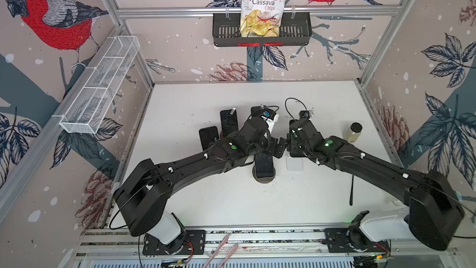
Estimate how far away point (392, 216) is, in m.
0.546
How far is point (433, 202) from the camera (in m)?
0.416
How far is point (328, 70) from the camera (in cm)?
123.6
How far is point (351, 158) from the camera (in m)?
0.549
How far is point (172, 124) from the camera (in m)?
1.062
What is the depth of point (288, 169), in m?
0.911
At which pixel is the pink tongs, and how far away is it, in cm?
(218, 250), 72.3 cm
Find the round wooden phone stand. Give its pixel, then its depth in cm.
(264, 180), 87.6 cm
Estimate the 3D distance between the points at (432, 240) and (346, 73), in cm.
92.8
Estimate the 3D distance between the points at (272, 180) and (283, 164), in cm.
8.0
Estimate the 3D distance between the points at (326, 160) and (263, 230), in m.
0.375
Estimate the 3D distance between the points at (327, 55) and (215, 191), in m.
0.853
